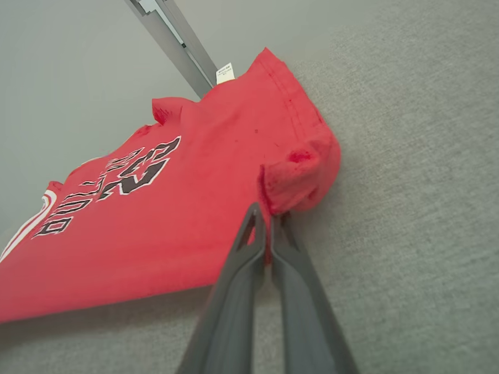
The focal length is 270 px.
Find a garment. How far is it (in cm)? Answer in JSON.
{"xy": [126, 238], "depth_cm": 18.6}
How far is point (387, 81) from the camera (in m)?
0.184
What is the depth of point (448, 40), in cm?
18.3
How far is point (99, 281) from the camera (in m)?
0.166
